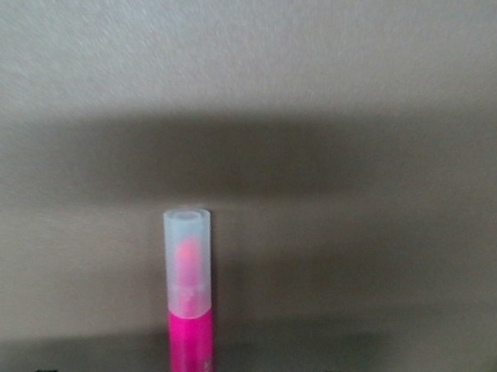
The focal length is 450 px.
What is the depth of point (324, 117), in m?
0.14
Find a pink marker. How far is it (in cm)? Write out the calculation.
Pixel: (185, 225)
Endpoints: (169, 347), (211, 346)
Size in the image = √((211 − 169)² + (347 − 346)²) = 42 px
Physical size ≈ 1.5 cm
Depth = focal length × physical size ÷ size in the image = 450 × 1.5 ÷ 42 = 16.1 cm
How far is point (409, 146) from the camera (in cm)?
14.8
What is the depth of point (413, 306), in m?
0.17
